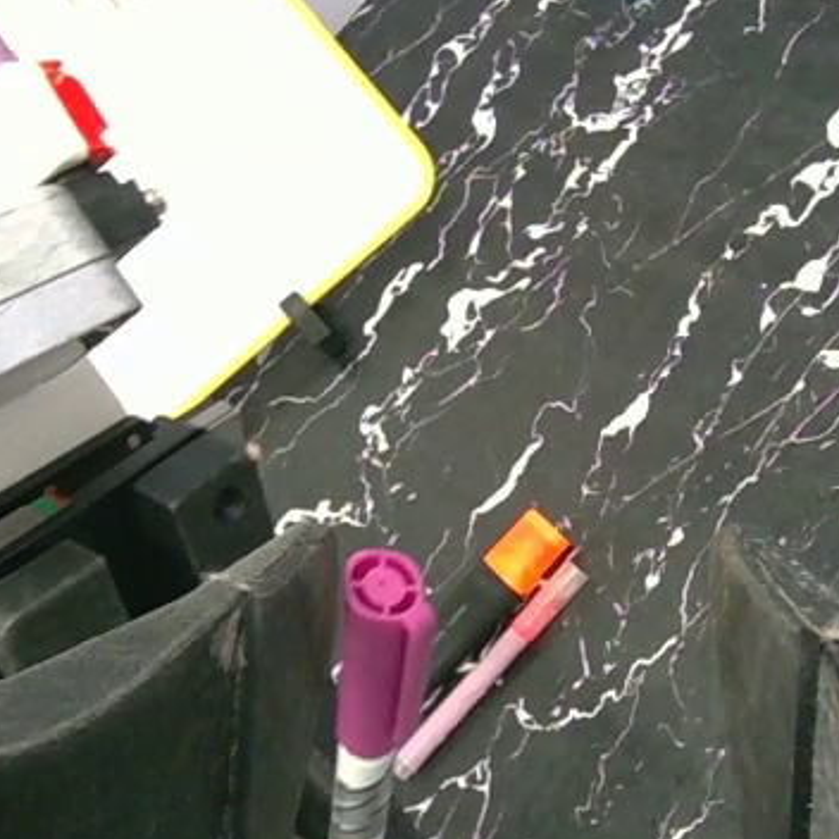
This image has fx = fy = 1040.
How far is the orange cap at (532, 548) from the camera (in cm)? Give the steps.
Physical size ≈ 3.5 cm
Edges: (500, 581), (556, 525)
Apparent size = sqrt((556 - 500)^2 + (581 - 525)^2) = 79 px
Distance from the camera = focal length * physical size / apparent size = 1040 * 3.5 / 79 = 46.1 cm
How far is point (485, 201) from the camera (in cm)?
60.2
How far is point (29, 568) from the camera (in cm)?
17.5
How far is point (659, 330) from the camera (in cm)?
51.5
